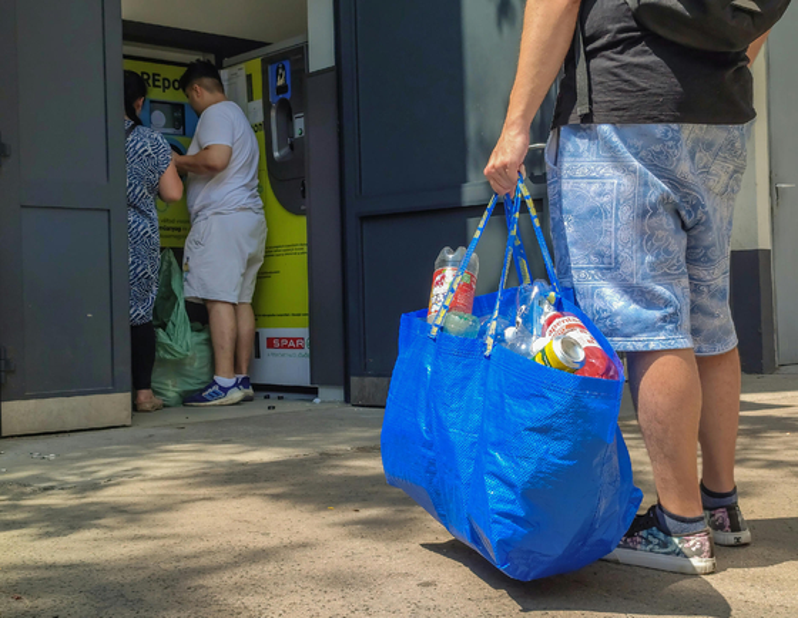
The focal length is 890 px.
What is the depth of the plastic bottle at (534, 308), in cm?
190.1
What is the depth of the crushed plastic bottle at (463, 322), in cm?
192.5
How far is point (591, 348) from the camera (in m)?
1.679
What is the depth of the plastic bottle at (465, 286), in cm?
198.8
